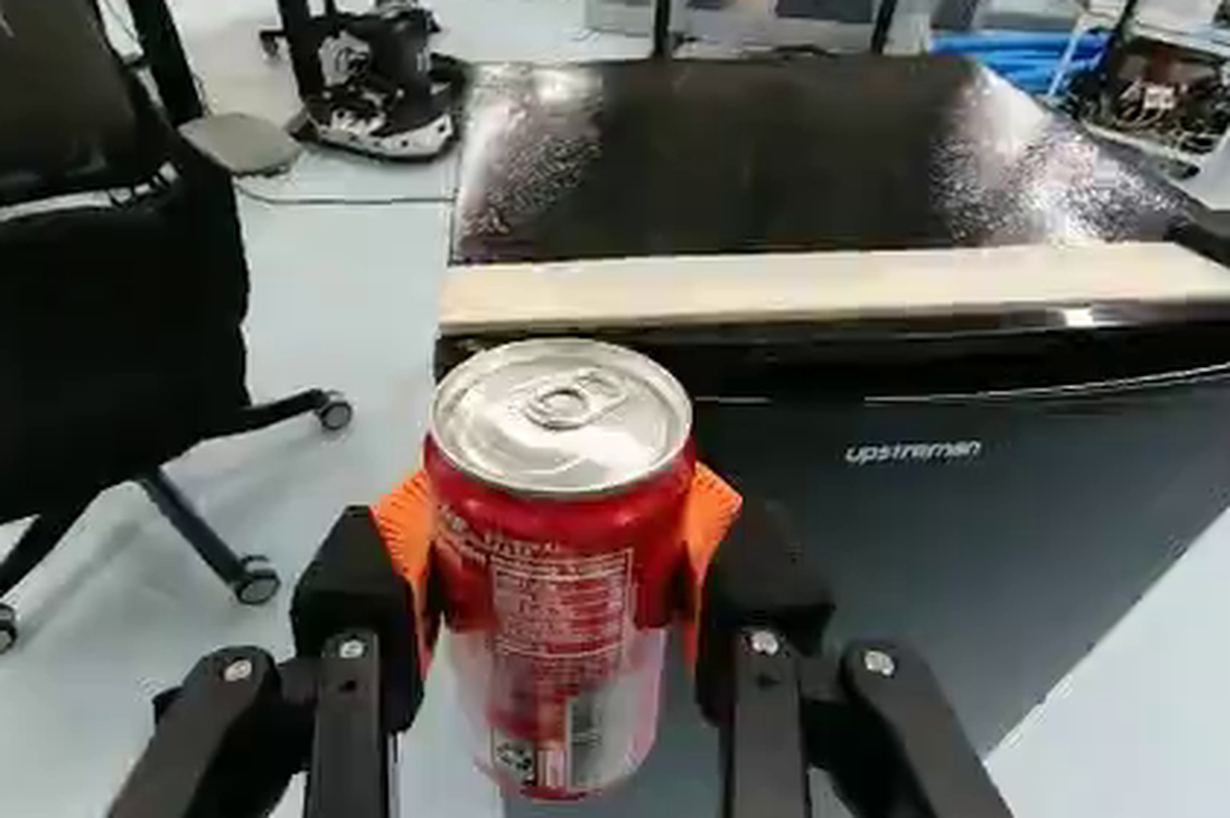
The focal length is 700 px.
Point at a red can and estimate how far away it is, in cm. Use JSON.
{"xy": [562, 454], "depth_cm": 14.3}
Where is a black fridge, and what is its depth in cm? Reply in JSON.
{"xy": [1015, 360], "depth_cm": 34.2}
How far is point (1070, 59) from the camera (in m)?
2.561
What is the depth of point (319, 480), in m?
1.274
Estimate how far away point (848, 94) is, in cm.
56.2
